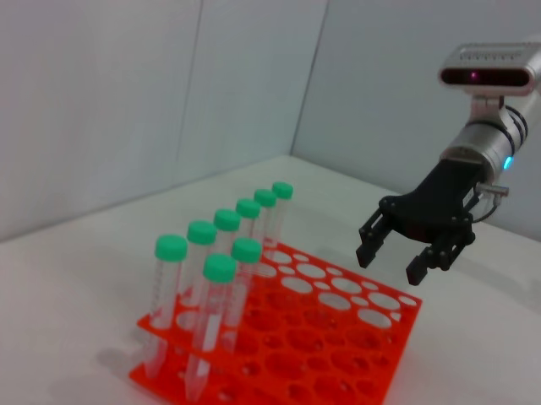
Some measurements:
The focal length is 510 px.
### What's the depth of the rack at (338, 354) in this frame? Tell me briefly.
377 mm, roughly.

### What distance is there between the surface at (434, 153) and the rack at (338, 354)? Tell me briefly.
The distance is about 628 mm.

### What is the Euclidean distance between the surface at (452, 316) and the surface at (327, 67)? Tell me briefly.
It's about 560 mm.

